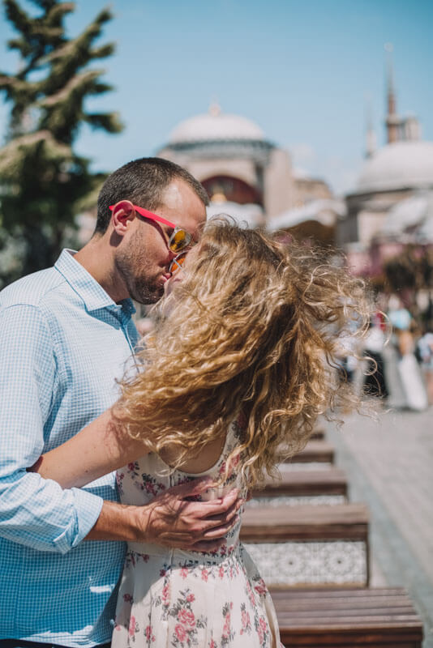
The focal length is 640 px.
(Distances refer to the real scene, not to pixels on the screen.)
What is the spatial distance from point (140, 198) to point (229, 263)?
45cm

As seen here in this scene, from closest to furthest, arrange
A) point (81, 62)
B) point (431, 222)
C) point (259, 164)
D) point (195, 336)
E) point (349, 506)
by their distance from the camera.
1. point (195, 336)
2. point (349, 506)
3. point (81, 62)
4. point (431, 222)
5. point (259, 164)

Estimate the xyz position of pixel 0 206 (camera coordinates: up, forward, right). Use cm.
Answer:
(215, 1173, -397)

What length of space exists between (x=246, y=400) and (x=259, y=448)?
0.14 meters

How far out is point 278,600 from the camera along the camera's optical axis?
3158 mm

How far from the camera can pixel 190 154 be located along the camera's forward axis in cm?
5531

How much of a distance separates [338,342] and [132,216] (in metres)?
0.73

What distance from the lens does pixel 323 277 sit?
191 centimetres

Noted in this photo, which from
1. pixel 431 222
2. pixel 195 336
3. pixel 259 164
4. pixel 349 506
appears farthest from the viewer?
pixel 259 164

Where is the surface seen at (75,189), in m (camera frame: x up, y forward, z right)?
(2.61, 12.41, -2.75)

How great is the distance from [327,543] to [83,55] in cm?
1061

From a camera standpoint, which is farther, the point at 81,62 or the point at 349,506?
the point at 81,62

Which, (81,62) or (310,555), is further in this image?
(81,62)

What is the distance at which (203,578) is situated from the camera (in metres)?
1.67

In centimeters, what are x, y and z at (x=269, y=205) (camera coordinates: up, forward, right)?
(971, 5219, 434)

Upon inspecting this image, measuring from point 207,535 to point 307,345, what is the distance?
0.57 metres

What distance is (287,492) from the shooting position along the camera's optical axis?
5.07 meters

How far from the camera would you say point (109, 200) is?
1.98 metres

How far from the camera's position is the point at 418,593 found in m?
4.53

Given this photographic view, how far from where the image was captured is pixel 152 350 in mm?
1638

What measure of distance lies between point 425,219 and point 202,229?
34301 millimetres

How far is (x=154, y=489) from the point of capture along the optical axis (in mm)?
1698

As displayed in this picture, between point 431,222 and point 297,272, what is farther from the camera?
point 431,222
